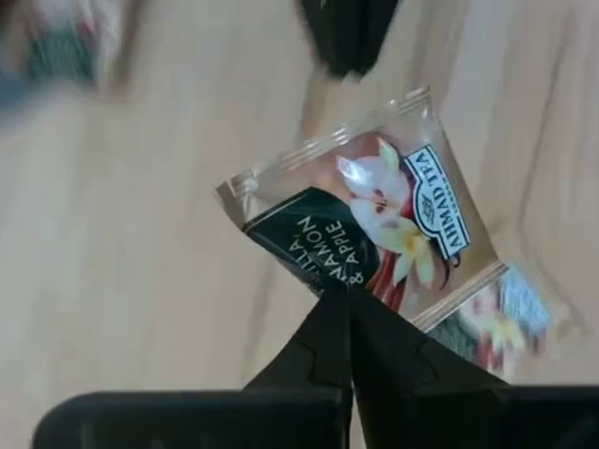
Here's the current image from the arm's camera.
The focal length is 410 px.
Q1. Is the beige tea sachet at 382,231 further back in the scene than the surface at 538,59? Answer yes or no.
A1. no

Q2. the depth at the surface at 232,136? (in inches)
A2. That's 8.1 in.

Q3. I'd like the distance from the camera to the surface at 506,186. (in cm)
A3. It's 19.7 cm away.

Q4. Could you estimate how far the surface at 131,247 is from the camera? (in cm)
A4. The depth is 20.6 cm.

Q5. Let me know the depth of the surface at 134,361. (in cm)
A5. That's 20.3 cm.

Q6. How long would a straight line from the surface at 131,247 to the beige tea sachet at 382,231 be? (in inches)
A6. My estimate is 5.8 in.

